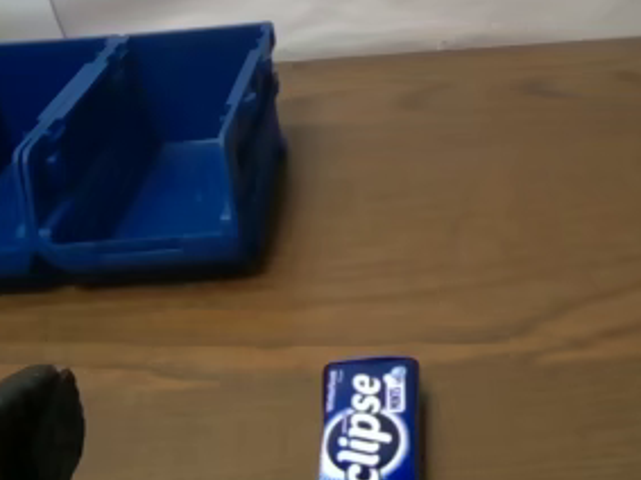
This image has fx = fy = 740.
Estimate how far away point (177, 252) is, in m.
0.36
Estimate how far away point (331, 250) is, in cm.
40.0
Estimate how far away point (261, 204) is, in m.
0.40
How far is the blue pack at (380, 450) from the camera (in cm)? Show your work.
True size: about 3.5 cm
Opposite edges: (323, 452), (420, 450)
Size in the image = sqrt((420 - 323)^2 + (452 - 450)^2) = 97 px
Distance = focal length * true size / size in the image = 740 * 3.5 / 97 = 26.7 cm
